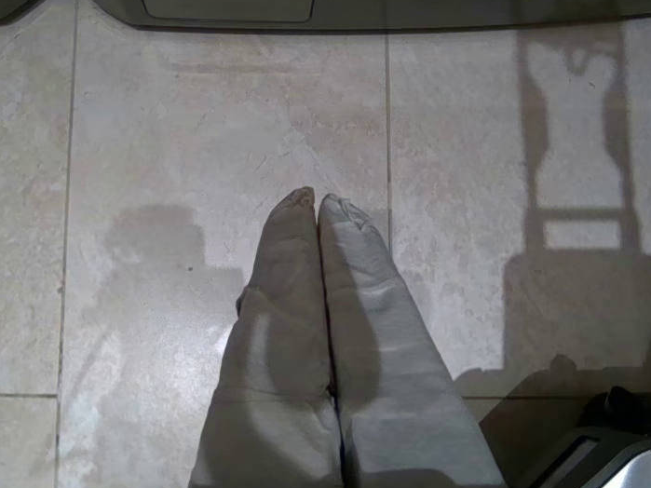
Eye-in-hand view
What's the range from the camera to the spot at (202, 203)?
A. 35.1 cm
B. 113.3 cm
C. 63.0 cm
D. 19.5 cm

C

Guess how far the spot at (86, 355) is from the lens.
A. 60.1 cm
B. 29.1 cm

A

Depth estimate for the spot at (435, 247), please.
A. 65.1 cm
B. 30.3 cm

A

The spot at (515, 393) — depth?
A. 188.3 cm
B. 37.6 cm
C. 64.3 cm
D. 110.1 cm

C

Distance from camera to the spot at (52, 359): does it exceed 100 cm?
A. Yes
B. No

B

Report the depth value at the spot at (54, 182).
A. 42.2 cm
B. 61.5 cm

B

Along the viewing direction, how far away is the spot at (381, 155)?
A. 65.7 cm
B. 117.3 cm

A

